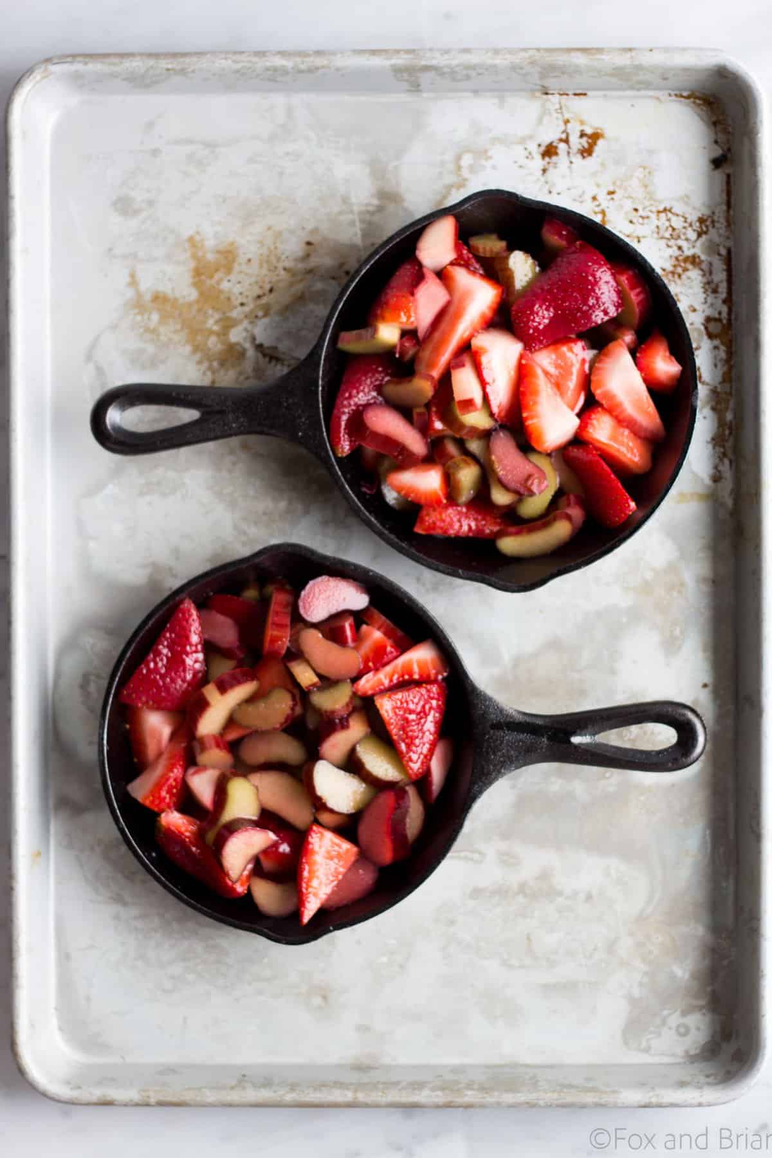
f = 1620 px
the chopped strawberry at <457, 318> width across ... 2 cm
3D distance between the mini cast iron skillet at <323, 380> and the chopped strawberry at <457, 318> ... 6 cm
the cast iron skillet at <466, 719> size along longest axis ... 25 cm
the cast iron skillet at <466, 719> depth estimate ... 69 cm
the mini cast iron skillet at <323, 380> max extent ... 26 cm
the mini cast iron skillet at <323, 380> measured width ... 14 cm
